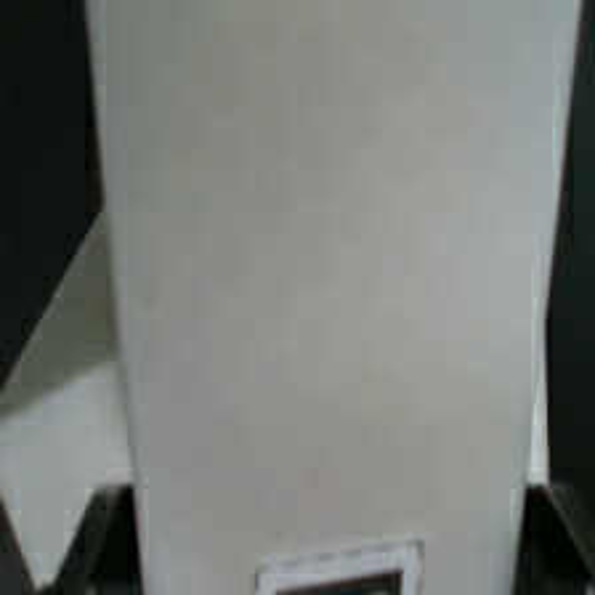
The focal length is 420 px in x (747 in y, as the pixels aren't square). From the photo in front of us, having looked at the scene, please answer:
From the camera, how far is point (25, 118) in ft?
0.63

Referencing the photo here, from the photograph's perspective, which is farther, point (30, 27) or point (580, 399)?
point (580, 399)

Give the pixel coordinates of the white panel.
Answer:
[320, 266]

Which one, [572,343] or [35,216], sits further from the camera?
[572,343]

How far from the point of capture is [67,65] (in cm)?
19.2

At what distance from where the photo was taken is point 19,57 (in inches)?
7.36

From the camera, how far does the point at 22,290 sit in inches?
8.08

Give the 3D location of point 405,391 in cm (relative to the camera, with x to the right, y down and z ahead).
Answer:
(1.7, 0.9, 6.8)

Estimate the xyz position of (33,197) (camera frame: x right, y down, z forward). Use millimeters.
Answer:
(-127, -25, 199)

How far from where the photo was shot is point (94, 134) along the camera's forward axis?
200 mm

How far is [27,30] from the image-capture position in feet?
0.61

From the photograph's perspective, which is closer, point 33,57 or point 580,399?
point 33,57

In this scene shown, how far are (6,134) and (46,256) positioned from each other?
0.116 feet

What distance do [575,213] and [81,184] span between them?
0.29 meters

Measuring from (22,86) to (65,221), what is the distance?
0.04 metres

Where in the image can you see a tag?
[341, 569]

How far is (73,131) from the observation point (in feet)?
0.65

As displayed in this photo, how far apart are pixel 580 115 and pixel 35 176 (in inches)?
12.02

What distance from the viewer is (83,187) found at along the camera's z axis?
0.665ft
